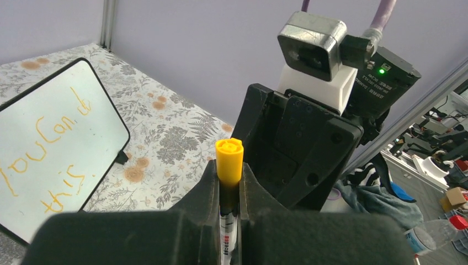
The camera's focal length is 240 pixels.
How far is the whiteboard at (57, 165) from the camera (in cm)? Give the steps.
Physical size ~ 20.6 cm
Edge pixels: (16, 96), (82, 205)
Size in pixels = sqrt((82 - 16)**2 + (205 - 96)**2) = 127 px
Depth = focal length * physical size / size in pixels = 240 * 20.6 / 127 = 38.9 cm
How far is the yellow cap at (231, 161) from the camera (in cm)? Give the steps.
Physical size ~ 1.1 cm
Edge pixels: (216, 162), (242, 161)
Size in pixels = sqrt((242 - 216)**2 + (162 - 161)**2) = 26 px
Depth = focal length * physical size / size in pixels = 240 * 1.1 / 26 = 10.2 cm
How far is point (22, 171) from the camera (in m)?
0.335
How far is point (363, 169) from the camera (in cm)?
81.1
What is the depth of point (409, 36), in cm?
60.6
